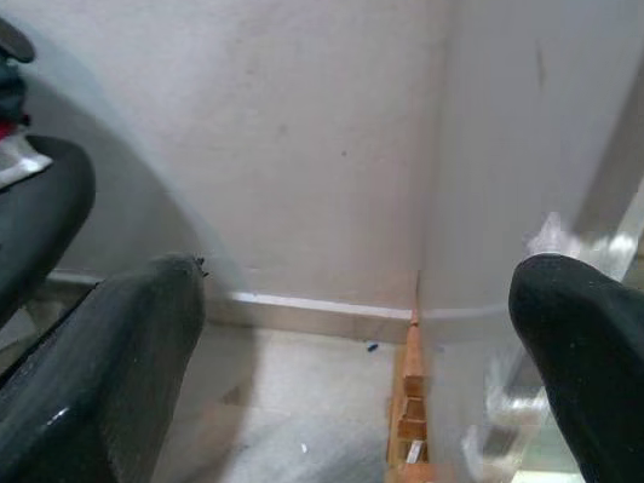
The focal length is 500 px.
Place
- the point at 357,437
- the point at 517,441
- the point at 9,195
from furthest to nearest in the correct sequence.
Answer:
1. the point at 357,437
2. the point at 9,195
3. the point at 517,441

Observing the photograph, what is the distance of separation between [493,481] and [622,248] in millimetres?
240

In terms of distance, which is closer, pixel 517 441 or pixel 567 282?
pixel 567 282

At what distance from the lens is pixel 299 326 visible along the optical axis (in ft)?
3.22

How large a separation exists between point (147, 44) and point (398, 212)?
435 millimetres

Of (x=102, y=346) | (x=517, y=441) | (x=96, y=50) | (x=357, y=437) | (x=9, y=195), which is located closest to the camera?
(x=102, y=346)

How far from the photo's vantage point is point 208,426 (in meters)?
0.86

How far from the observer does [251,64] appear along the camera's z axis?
26.36 inches

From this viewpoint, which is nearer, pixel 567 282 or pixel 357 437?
pixel 567 282

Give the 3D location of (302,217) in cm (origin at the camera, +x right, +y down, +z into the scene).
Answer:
(-3.2, -3.9, 82.3)

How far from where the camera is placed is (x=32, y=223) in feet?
1.86

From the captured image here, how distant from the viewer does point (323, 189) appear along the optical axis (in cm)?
78.2

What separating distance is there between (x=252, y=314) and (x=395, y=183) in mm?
412

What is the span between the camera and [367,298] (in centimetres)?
91.8

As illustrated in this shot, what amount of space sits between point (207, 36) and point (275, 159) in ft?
0.64

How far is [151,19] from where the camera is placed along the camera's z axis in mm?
653

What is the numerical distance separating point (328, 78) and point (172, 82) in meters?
0.22

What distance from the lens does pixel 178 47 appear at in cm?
67.1

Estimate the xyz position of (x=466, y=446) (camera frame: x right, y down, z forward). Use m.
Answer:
(0.115, 0.163, 0.388)

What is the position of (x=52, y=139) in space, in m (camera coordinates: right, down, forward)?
(-0.357, -0.135, 0.666)

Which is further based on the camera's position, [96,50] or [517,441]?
[96,50]

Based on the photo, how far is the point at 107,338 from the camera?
66 millimetres
